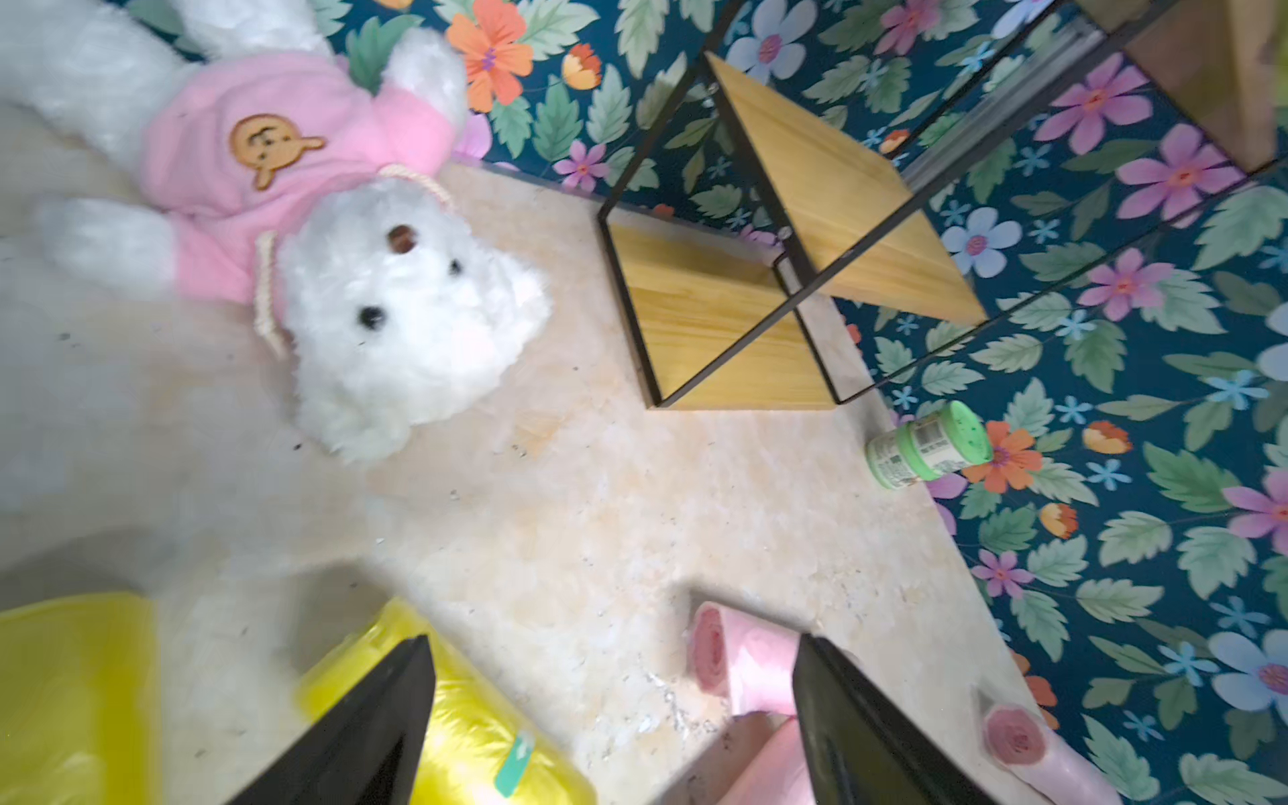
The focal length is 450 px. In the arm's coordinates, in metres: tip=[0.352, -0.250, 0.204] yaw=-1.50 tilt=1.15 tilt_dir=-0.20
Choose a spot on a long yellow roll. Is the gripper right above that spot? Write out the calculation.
Long yellow roll: at (490, 759)
Going straight down, the gripper lands at: (456, 703)
Gap right in the picture ≈ 0.019 m
Gap up in the picture ≈ -0.018 m
Picture right, in the arm's axes = (cos(yaw), sin(yaw)) = (cos(-1.50), sin(-1.50)) = (0.071, -0.997)
Picture up, in the arm's axes = (-sin(yaw), cos(yaw)) = (0.997, 0.071)
Move = gap right × picture right + gap up × picture up = 0.019 × (0.071, -0.997) + (-0.018) × (0.997, 0.071) = (-0.017, -0.020) m
Target = tip + move = (0.352, -0.250) + (-0.017, -0.020) = (0.335, -0.270) m
Distance to move = √((-0.017)² + (-0.020)²) = 0.026 m
Lined up (within 0.02 m)? 0.026 ≥ 0.02, so no
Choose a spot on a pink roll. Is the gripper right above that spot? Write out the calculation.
Pink roll: at (740, 647)
Going straight down, the gripper lands at: (456, 703)
Gap right in the picture ≈ 0.173 m
Gap up in the picture ≈ 0.033 m
Picture right, in the arm's axes = (cos(yaw), sin(yaw)) = (cos(-1.50), sin(-1.50)) = (0.071, -0.997)
Picture up, in the arm's axes = (-sin(yaw), cos(yaw)) = (0.997, 0.071)
Move = gap right × picture right + gap up × picture up = 0.173 × (0.071, -0.997) + 0.033 × (0.997, 0.071) = (0.045, -0.170) m
Target = tip + move = (0.352, -0.250) + (0.045, -0.170) = (0.397, -0.420) m
Distance to move = √(0.045² + (-0.170)²) = 0.176 m
Lined up (within 0.02 m)? 0.176 ≥ 0.02, so no
